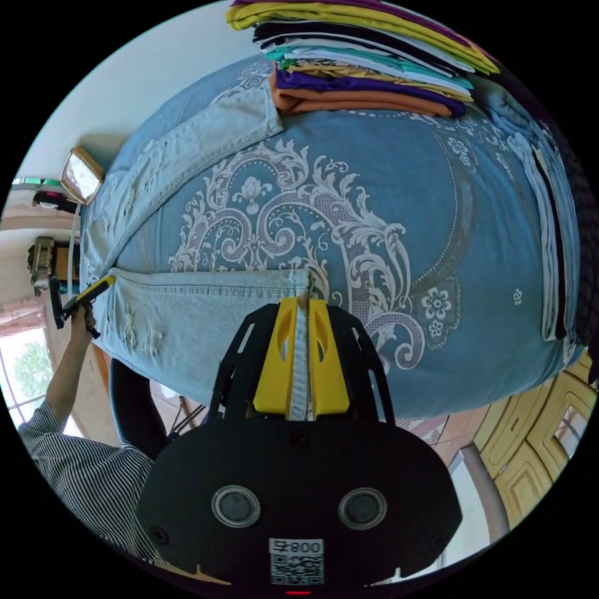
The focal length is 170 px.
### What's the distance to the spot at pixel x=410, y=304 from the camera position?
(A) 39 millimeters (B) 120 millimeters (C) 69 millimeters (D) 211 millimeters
(D)

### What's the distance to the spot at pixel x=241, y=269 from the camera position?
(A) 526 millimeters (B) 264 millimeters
(B)

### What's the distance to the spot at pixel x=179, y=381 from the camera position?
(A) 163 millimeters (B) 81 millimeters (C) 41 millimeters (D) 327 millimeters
(D)

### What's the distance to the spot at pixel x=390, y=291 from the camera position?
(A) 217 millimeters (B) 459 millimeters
(A)

